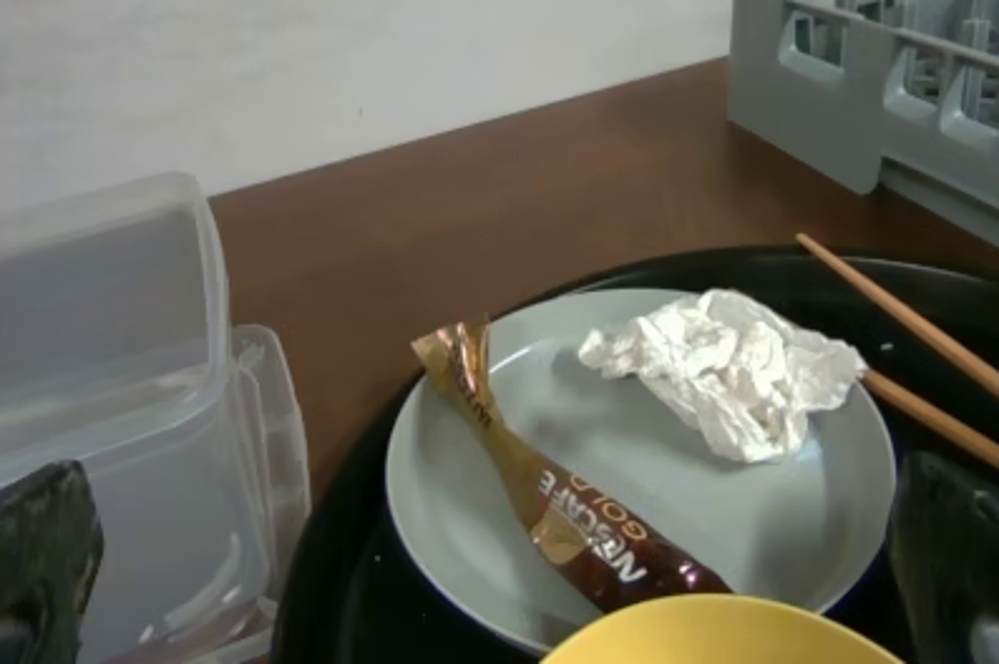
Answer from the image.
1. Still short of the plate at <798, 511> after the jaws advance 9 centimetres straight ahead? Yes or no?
yes
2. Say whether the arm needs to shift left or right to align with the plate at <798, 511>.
right
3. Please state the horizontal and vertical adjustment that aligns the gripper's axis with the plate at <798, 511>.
right by 10.9 centimetres, down by 15.5 centimetres
